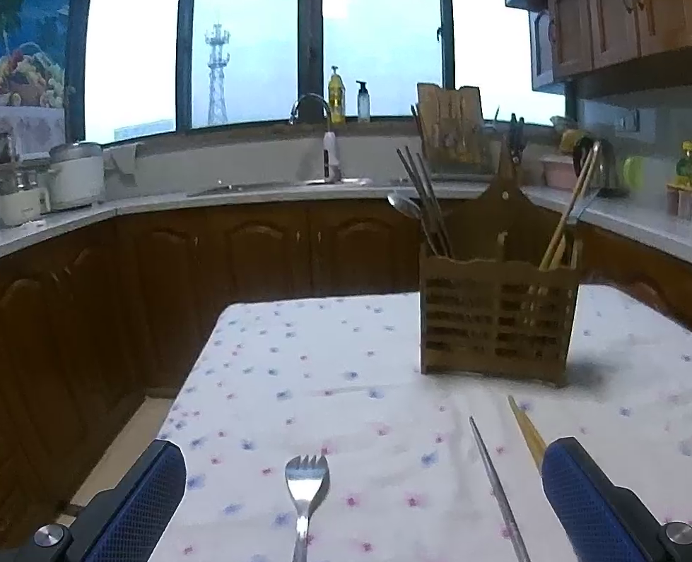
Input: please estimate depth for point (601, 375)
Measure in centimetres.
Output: 38.1 centimetres.
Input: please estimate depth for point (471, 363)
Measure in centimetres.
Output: 39.7 centimetres.
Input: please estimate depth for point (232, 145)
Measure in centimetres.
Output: 185.5 centimetres.
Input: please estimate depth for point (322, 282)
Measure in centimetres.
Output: 144.1 centimetres.
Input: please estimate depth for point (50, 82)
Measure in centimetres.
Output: 169.0 centimetres.
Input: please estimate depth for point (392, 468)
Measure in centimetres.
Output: 28.1 centimetres.
